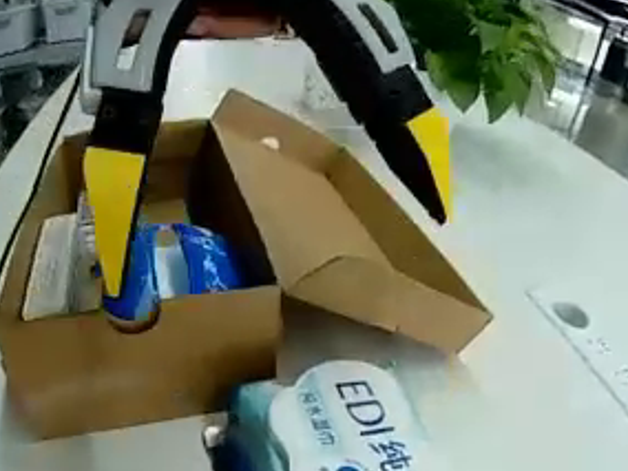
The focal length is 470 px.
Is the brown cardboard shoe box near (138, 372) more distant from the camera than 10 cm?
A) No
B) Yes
B
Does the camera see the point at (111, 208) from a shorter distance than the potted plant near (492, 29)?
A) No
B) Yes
B
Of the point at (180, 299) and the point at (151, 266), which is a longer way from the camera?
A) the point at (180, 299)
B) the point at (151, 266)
B
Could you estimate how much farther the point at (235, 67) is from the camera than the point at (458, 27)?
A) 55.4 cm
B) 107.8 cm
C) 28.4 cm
A
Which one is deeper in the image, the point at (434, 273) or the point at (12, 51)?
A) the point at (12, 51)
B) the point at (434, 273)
A
